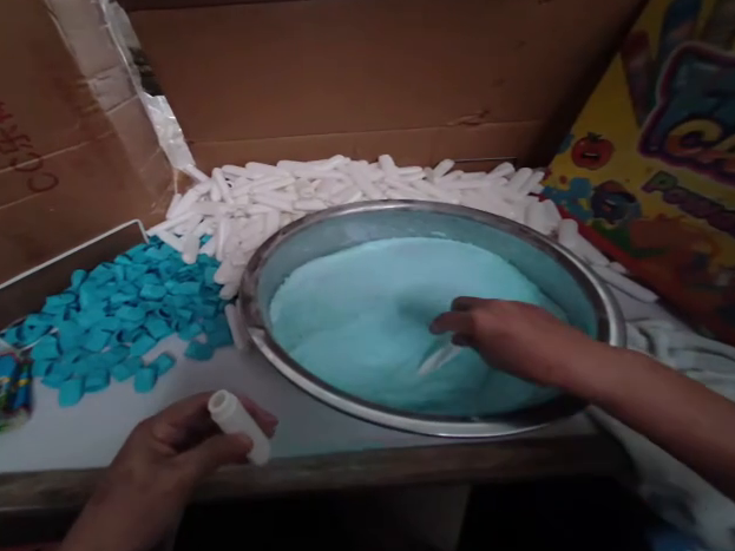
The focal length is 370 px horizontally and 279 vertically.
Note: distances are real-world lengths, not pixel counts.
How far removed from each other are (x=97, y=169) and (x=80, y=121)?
0.077 m

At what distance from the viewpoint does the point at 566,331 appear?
0.298 metres

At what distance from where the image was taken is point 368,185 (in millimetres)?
586

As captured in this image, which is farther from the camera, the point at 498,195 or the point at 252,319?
the point at 498,195

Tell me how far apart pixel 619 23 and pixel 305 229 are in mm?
547

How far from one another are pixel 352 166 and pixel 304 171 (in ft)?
0.277

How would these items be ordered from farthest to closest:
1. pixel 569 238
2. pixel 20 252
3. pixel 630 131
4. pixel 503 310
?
pixel 569 238 → pixel 630 131 → pixel 20 252 → pixel 503 310

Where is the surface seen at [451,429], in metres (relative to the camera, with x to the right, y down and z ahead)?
(0.057, 0.145, 0.324)

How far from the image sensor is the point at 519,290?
0.488 metres

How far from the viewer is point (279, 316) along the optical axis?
1.411ft

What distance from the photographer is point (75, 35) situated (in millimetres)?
313

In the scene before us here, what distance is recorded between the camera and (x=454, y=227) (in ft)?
1.772

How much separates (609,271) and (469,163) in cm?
30.7

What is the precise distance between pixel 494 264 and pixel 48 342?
0.565 metres

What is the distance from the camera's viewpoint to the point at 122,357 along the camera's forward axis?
0.422 meters

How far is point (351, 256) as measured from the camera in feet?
1.743

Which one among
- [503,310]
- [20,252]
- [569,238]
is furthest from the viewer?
[569,238]

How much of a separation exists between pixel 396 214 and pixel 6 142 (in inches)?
18.74

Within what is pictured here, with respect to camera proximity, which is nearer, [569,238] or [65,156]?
[65,156]

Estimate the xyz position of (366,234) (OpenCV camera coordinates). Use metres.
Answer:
(-0.002, -0.087, 0.608)

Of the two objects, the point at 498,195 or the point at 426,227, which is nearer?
the point at 426,227

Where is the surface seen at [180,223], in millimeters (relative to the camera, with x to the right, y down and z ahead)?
(-290, -102, 532)

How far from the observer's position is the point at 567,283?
46.2 centimetres
